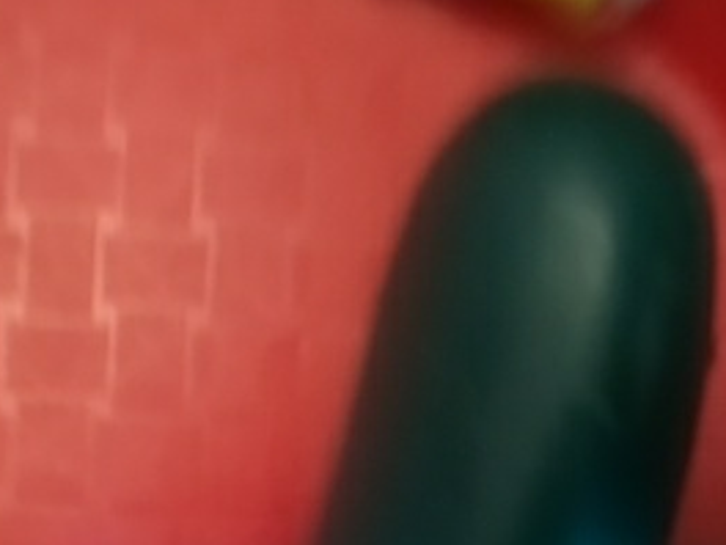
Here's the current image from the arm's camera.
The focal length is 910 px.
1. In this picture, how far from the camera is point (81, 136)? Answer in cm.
8.2
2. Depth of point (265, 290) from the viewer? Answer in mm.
82
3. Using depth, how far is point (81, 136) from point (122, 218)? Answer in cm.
0.8
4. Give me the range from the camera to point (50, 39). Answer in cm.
8.4
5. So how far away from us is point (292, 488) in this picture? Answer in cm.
7.9
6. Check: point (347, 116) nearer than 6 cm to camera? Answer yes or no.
no
